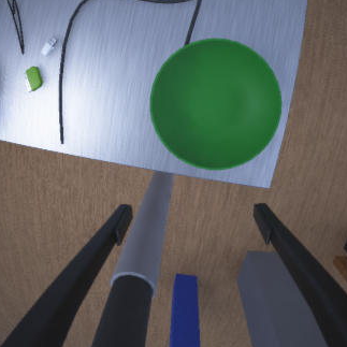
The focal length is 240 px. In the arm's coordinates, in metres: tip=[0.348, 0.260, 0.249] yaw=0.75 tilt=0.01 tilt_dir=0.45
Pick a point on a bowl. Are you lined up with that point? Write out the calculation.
Bowl: at (215, 104)
Spot straight below the gripper: (190, 143)
Error right in the image ≈ 0.036 m
Error up in the image ≈ 0.053 m
Image right, in the arm's axes = (cos(yaw), sin(yaw)) = (cos(0.75), sin(0.75)) = (0.732, 0.682)
Image up, in the arm's axes = (-sin(yaw), cos(yaw)) = (-0.682, 0.732)
Move = error right × image right + error up × image up = 0.036 × (0.732, 0.682) + 0.053 × (-0.682, 0.732) = (-0.010, 0.063) m
New position = tip + move = (0.348, 0.260) + (-0.010, 0.063) = (0.338, 0.323) m
Distance to move = √((-0.010)² + 0.063²) = 0.064 m
Lined up (within 0.02 m)? 0.064 ≥ 0.02, so no
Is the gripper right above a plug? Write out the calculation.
Plug: at (50, 46)
Spot straight below the gripper: (190, 143)
Error right in the image ≈ -0.216 m
Error up in the image ≈ 0.155 m
Image right, in the arm's axes = (cos(yaw), sin(yaw)) = (cos(0.75), sin(0.75)) = (0.732, 0.682)
Image up, in the arm's axes = (-sin(yaw), cos(yaw)) = (-0.682, 0.732)
Move = error right × image right + error up × image up = -0.216 × (0.732, 0.682) + 0.155 × (-0.682, 0.732) = (-0.264, -0.034) m
New position = tip + move = (0.348, 0.260) + (-0.264, -0.034) = (0.084, 0.226) m
Distance to move = √((-0.264)² + (-0.034)²) = 0.266 m
Lined up (within 0.02 m)? 0.266 ≥ 0.02, so no
